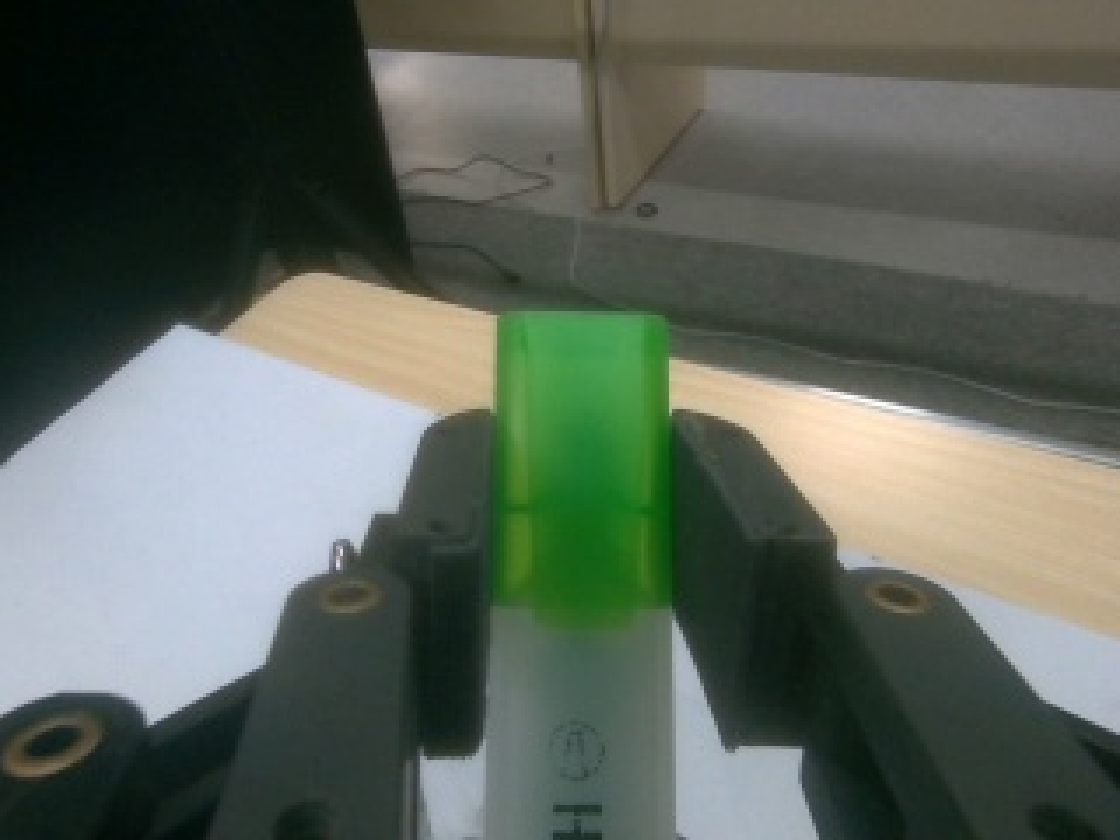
<question>The green cap: how wide in cm? Digits only.</question>
<answer>2.0</answer>
<question>Checking: how far is the green-capped highlighter from my camera right now in cm? Digits only.</question>
<answer>8.5</answer>
<question>What's the overall length of the green cap in cm? Digits only.</question>
<answer>3.5</answer>
<question>What is the distance between the camera and the green cap in cm? Digits only.</question>
<answer>8.7</answer>
